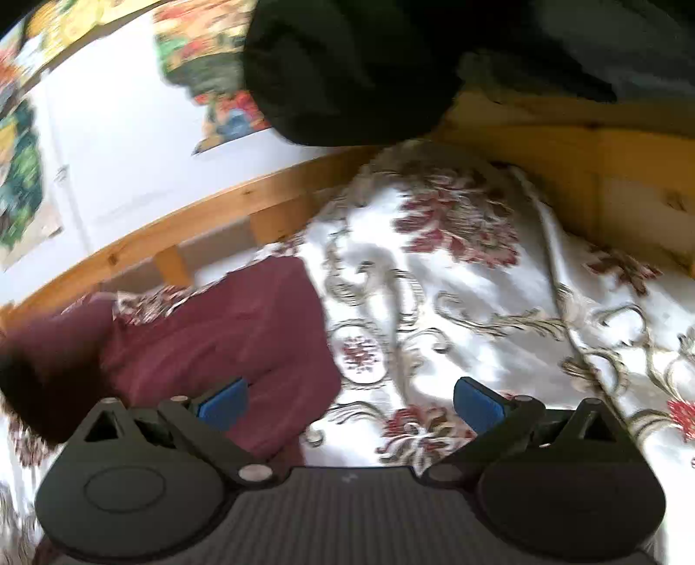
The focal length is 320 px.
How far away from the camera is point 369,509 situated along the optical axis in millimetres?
47

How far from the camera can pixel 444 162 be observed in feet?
1.237

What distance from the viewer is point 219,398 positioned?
10.3 centimetres

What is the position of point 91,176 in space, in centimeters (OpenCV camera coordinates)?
(-51.4, -25.0, 44.7)

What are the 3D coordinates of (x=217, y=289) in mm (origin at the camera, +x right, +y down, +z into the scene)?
(-204, -20, 465)

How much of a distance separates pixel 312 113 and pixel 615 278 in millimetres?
326

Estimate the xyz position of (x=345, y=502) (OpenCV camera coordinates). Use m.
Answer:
(-0.001, 0.035, 0.049)

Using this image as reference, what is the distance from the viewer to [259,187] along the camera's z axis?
492 mm

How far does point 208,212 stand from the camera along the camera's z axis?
0.486 metres

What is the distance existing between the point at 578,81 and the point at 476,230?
7.72 inches

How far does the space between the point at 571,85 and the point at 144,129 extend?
65.1 cm

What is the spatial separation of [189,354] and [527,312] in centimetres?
36.1

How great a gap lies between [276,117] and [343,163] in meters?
0.229

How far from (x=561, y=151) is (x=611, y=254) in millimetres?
131

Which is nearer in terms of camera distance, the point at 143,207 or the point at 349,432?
the point at 349,432

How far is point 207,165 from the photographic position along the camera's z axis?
511 mm

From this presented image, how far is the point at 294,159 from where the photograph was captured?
1.789 feet

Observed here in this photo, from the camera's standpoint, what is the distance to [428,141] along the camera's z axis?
0.406m

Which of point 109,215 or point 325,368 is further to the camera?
point 109,215

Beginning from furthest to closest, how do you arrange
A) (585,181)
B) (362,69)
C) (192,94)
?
1. (192,94)
2. (585,181)
3. (362,69)

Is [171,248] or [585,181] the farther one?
[171,248]

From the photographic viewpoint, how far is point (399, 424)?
24.1 cm

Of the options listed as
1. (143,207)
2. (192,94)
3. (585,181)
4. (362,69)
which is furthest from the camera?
(143,207)
